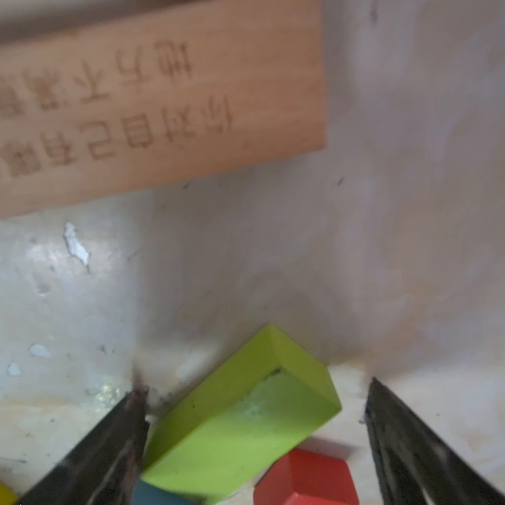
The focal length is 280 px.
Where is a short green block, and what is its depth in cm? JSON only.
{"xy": [267, 397], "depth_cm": 7.9}
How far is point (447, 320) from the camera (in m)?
0.095
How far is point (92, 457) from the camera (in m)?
0.068
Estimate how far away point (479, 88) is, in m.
0.067
